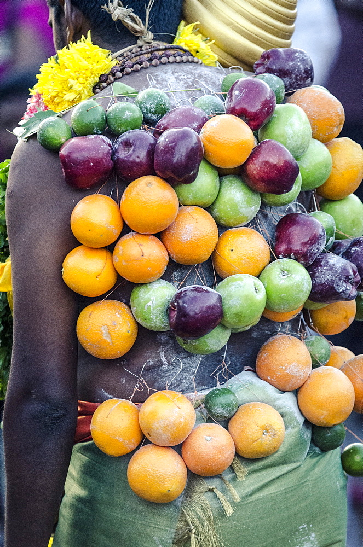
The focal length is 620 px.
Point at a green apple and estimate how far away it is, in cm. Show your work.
Location: (207, 341)
Edges: (183, 348), (230, 334)
Apparent size = √((230 − 183)² + (348 − 334)²) = 49 px
Real size ≈ 5.9 cm
Distance = focal length × real size / apparent size = 620 × 5.9 / 49 = 74.7 cm
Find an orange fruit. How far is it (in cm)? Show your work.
Location: (107, 329)
Edges: (77, 320), (136, 337)
Apparent size = √((136 − 77)² + (337 − 320)²) = 61 px
Real size ≈ 7.4 cm
Distance = focal length × real size / apparent size = 620 × 7.4 / 61 = 75.2 cm
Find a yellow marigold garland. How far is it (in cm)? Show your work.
Location: (73, 74)
Edges: (43, 100), (101, 48)
Apparent size = √((101 − 43)² + (100 − 48)²) = 78 px
Real size ≈ 10.7 cm
Distance = focal length × real size / apparent size = 620 × 10.7 / 78 = 85.1 cm
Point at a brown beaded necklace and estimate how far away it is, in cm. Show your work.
Location: (145, 60)
Edges: (93, 86), (185, 48)
Apparent size = √((185 − 93)² + (86 − 48)²) = 100 px
Real size ≈ 13.6 cm
Distance = focal length × real size / apparent size = 620 × 13.6 / 100 = 84.3 cm
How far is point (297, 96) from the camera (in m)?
0.836
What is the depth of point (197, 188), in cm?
74.7
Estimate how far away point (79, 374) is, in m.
0.819
